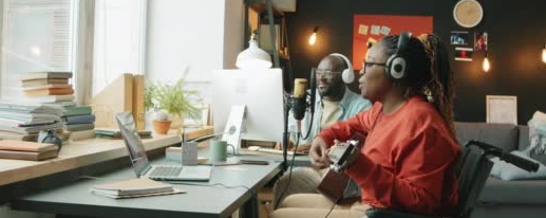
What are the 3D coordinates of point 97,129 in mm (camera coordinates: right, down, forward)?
(-849, 100, 2567)

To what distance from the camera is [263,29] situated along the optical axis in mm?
4664

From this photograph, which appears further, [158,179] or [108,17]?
[108,17]

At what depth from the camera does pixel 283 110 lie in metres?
2.57

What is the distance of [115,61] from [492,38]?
3.78m

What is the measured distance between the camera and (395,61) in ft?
5.69

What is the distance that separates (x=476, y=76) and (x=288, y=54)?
1.95 meters

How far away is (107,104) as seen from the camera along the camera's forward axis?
9.21ft

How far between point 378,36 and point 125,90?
3269mm

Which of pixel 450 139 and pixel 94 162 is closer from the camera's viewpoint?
pixel 450 139

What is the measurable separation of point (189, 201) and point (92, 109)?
150 cm

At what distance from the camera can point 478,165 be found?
5.21 ft

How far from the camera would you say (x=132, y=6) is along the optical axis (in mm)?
3770

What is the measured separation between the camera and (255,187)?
178 centimetres

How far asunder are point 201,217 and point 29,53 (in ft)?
5.01

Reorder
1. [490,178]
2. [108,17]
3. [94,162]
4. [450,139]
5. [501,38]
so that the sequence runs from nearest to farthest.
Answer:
[450,139] → [94,162] → [108,17] → [490,178] → [501,38]

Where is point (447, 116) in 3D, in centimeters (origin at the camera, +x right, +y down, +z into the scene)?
(58, 3, 175)

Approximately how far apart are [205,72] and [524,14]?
3469mm

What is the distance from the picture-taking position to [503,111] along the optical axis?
5.32 metres

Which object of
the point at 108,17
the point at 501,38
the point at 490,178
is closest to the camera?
the point at 108,17

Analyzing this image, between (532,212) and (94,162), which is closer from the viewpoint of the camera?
(94,162)

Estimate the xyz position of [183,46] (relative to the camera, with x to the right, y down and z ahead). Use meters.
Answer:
(-0.67, -0.47, 3.93)

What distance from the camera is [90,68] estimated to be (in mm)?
2924
